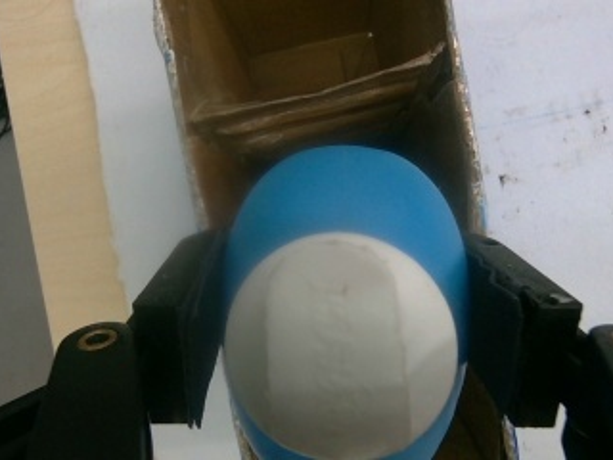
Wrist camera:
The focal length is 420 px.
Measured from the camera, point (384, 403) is 2.6 inches away.
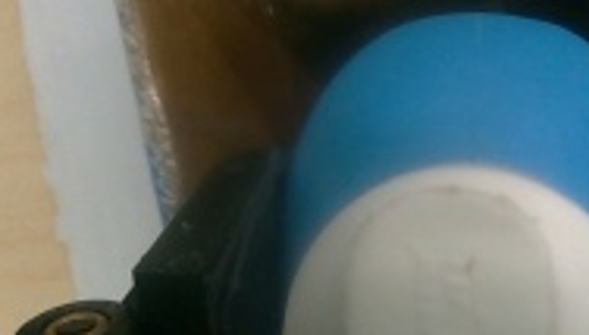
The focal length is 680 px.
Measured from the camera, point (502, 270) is 2.5 inches away.
